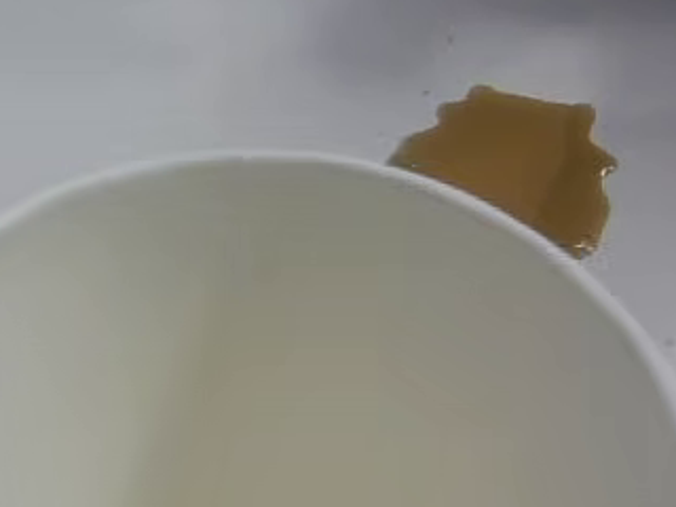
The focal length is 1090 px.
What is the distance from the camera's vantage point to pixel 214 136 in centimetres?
28.9

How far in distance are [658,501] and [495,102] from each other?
200 mm

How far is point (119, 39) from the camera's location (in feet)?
1.023

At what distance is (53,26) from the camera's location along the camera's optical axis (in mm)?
316

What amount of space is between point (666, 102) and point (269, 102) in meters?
0.103

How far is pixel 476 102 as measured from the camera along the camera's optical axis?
11.43 inches

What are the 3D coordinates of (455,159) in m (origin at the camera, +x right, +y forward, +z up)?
(0.030, 0.279, 0.024)

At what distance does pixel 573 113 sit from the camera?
0.940 feet

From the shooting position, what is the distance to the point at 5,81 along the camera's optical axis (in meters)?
0.304

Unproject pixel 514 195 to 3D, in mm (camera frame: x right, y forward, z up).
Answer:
(43, 272, 14)

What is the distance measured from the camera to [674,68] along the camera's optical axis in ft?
0.962

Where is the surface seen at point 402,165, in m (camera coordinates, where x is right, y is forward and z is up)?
(0.016, 0.278, 0.022)

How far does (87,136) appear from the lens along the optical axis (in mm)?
292

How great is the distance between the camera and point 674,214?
0.880 feet
